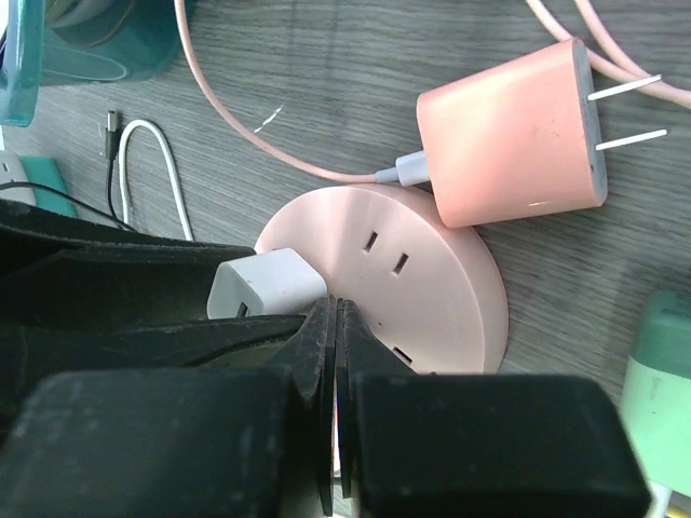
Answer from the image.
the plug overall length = 3.7 cm.
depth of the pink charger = 10.9 cm.
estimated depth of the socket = 12.9 cm.
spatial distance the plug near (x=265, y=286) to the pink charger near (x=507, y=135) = 8.2 cm.
